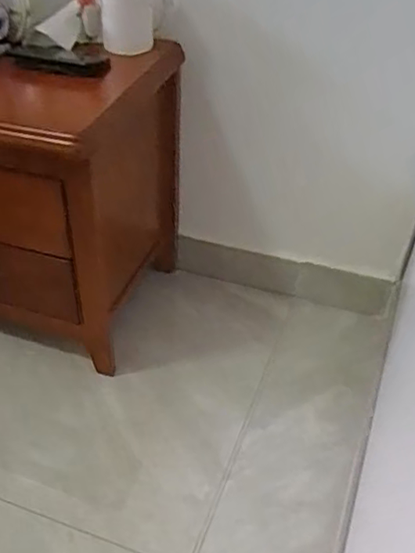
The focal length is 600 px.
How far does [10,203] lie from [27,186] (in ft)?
0.18

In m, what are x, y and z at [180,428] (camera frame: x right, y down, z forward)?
(-0.047, 0.273, 1.053)

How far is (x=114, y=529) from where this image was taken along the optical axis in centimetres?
89.2

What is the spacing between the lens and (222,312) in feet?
4.24

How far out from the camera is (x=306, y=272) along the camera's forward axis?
4.300 feet

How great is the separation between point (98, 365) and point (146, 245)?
309mm

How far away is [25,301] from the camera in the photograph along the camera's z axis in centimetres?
108.2

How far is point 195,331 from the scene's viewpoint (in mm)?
1266

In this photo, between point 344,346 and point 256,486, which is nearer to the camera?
point 256,486

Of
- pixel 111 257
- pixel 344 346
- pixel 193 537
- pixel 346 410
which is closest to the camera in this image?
pixel 193 537

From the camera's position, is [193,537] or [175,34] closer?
[193,537]

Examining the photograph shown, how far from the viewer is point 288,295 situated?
133.8cm

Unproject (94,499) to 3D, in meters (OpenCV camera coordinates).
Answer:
(-0.184, 0.364, 0.932)

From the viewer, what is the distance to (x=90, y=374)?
1126 millimetres

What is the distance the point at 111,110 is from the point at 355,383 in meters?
0.66

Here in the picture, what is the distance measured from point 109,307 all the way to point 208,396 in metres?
0.26

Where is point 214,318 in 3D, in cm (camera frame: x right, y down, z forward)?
(1.4, 9.1, 128.7)

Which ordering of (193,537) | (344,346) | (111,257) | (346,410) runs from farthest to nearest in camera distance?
(344,346) > (346,410) > (111,257) > (193,537)

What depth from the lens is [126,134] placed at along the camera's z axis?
1.04 metres

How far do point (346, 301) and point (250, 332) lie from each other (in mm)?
215

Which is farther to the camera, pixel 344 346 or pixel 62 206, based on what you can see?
pixel 344 346

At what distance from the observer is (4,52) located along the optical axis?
1026mm

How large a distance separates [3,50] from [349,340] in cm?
83.2
